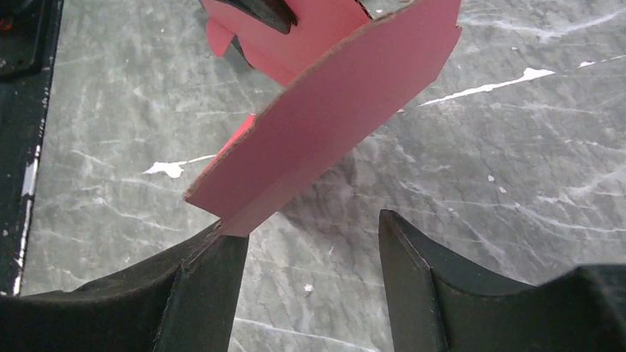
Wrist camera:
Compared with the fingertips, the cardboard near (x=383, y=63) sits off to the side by 1.9 centimeters to the right.
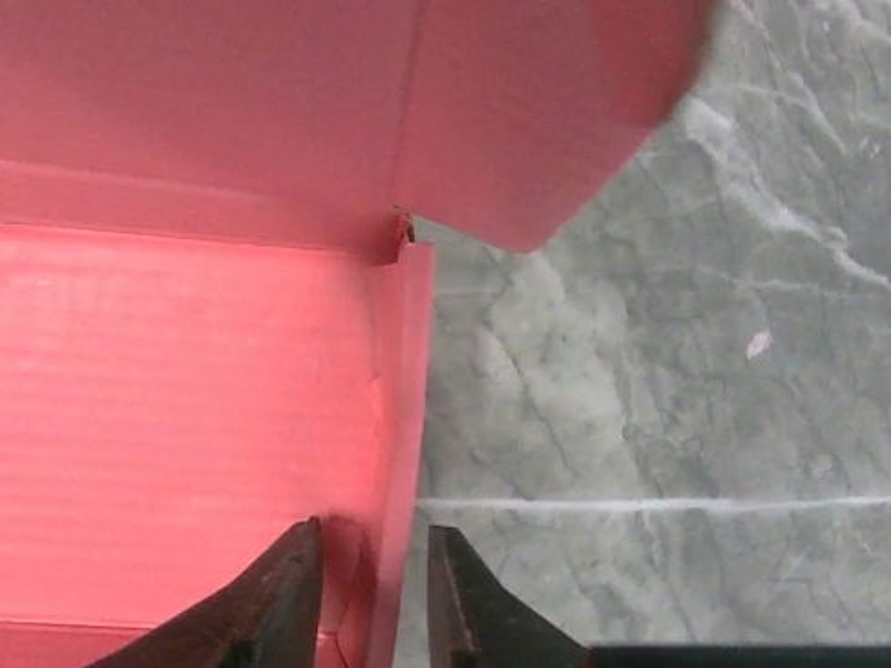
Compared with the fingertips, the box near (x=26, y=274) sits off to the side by 6.3 centimeters to the left.
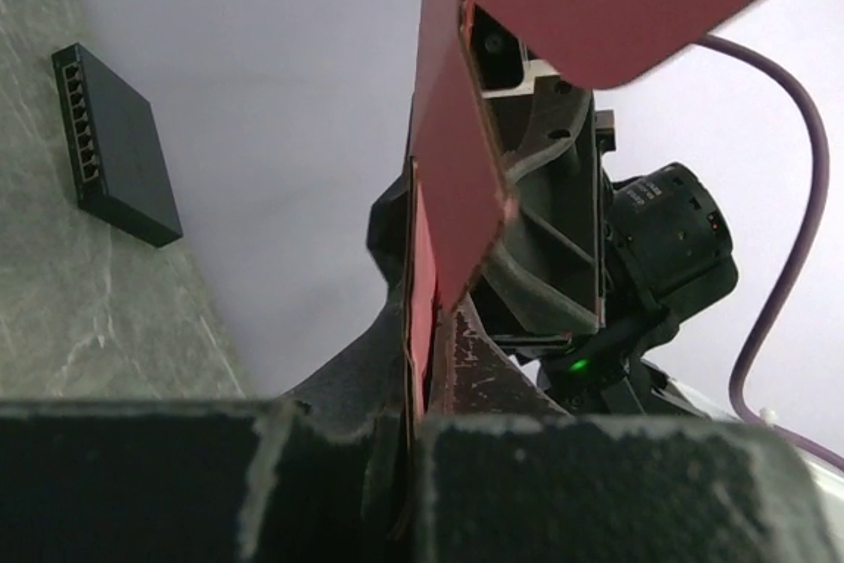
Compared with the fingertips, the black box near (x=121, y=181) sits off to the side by 26.9 centimeters to the left.
